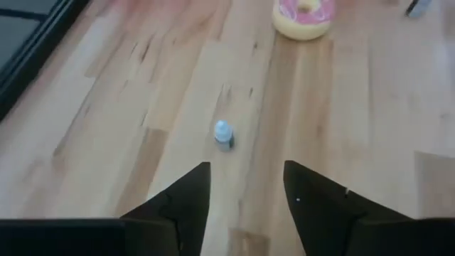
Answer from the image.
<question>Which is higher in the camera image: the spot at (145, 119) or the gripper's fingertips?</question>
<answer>the spot at (145, 119)</answer>
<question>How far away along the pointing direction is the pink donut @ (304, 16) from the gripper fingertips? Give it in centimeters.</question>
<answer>24cm</answer>
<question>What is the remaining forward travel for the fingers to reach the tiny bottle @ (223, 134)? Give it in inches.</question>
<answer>5in</answer>
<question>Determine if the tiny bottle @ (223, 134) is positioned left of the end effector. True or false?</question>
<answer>true</answer>
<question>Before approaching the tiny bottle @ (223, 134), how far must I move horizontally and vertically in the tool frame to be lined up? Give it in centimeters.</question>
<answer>left: 2cm, down: 3cm</answer>
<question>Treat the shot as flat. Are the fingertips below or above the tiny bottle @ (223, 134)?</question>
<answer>below</answer>
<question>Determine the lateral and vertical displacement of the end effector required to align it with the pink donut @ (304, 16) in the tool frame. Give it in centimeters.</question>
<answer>right: 9cm, up: 9cm</answer>
